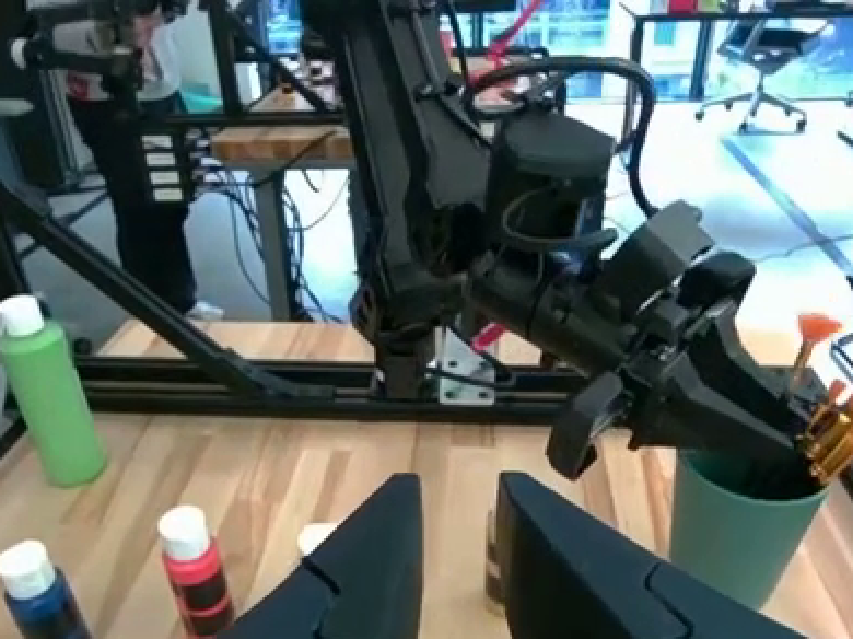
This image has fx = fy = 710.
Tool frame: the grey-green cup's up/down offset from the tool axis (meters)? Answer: 0.162 metres down
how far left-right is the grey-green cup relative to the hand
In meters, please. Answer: 0.179 metres to the right
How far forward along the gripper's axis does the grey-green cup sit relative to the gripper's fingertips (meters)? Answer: about 0.252 metres
